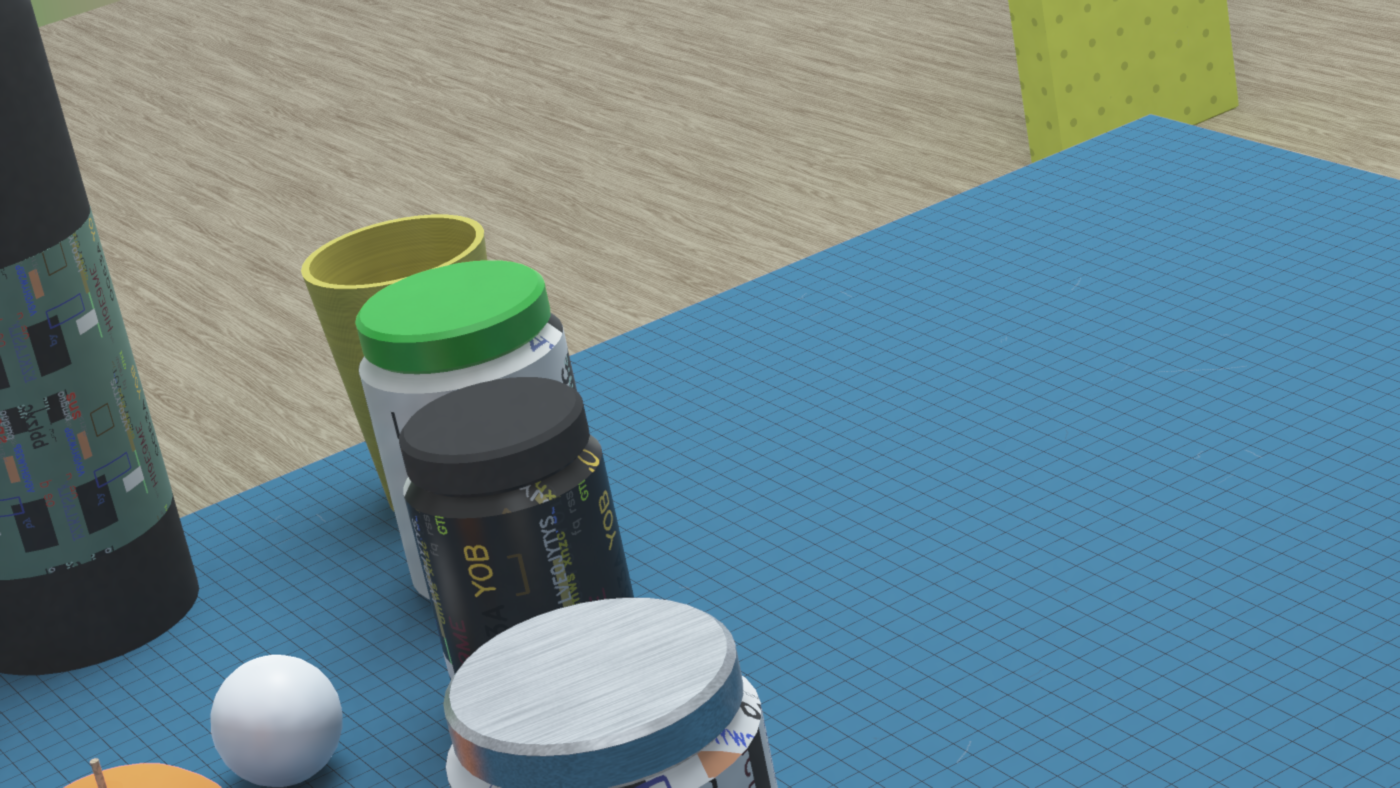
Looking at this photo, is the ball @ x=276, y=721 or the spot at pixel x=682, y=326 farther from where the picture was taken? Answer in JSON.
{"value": "spot at pixel x=682, y=326"}
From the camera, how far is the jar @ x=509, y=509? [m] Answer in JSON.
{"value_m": 0.90}
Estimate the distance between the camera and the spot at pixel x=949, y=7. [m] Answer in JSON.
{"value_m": 4.59}
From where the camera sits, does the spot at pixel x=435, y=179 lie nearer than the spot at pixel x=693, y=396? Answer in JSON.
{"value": false}
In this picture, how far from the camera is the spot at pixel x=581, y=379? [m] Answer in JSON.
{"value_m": 1.21}
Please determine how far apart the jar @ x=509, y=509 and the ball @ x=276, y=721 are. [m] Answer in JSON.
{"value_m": 0.10}
